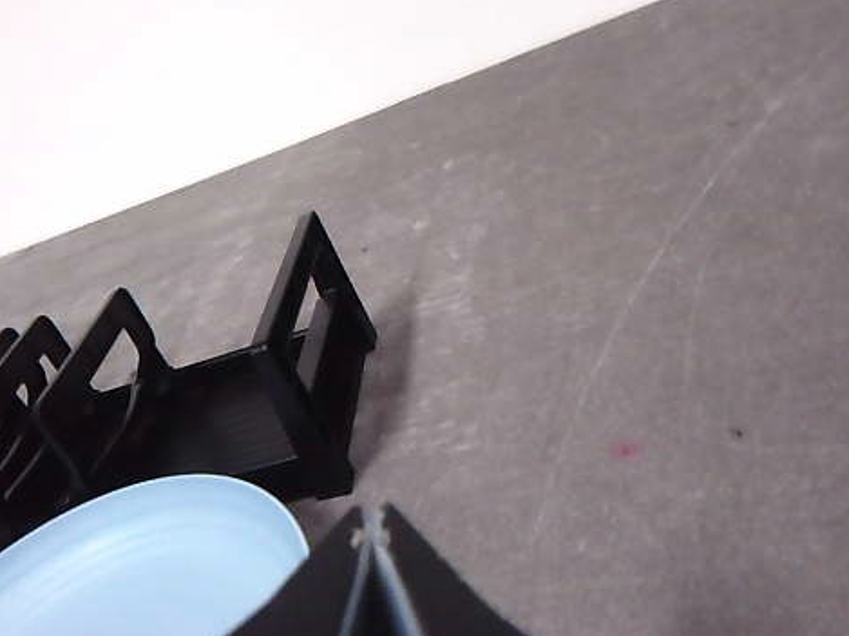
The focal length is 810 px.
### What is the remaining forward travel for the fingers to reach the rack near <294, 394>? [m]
~0.176 metres

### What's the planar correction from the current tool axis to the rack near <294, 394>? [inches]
left: 1.2 inches, down: 2.0 inches

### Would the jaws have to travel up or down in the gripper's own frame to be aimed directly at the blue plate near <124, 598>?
down

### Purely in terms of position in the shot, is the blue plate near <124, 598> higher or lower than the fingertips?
lower

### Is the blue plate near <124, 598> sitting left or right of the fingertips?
left

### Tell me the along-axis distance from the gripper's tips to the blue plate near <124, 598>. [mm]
~151 millimetres

